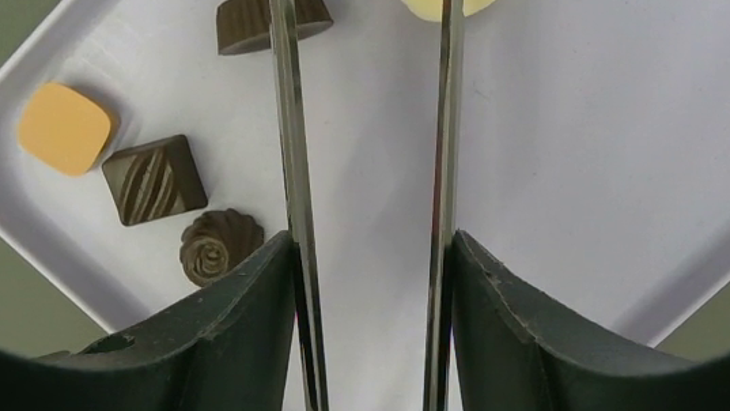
[request] aim check on the tray located at (631,113), tolerance 0.04 metres
Write 1 for yes and 0 for no.
[reply] 0
[request] Say whether the chocolate located at (157,180) is left of the gripper. Write 1 for yes and 0 for no.
[reply] 1
[request] Ignoring left-right and up-down, how far ahead of the fingers along the gripper's axis is the tray located at (631,113), in m?
[reply] about 0.054 metres
[request] What's the approach-axis offset to the chocolate located at (157,180) from the fingertips, in m?
[reply] about 0.029 metres
